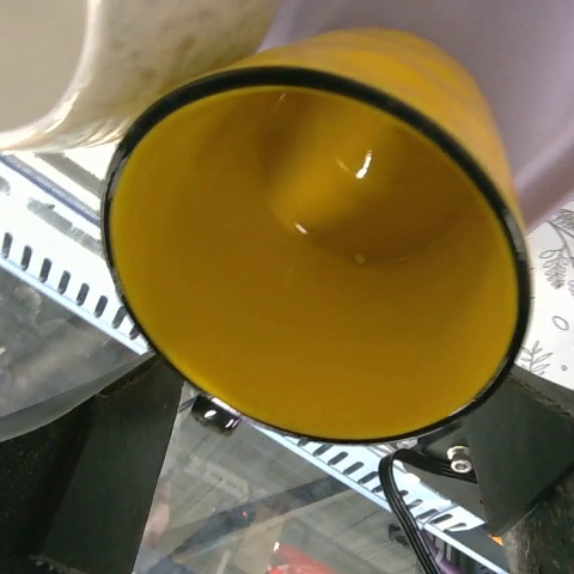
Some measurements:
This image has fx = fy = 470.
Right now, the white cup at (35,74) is four inches from the gripper tips.
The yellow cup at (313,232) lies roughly two inches from the fingertips.
